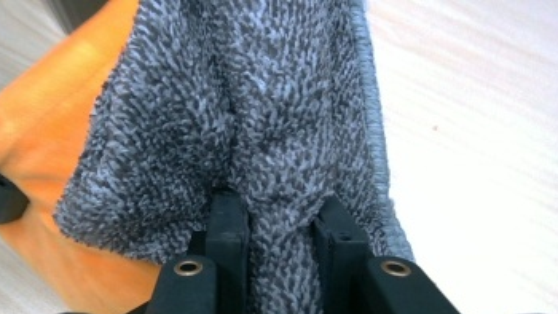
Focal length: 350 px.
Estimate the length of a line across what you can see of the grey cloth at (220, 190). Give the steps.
True size ≈ 9.4 cm
Endpoints: (66, 190), (386, 190)
Apparent size = 386 - 66 = 320 px
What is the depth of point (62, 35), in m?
0.259
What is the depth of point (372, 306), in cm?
6.6
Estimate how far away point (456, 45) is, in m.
0.291
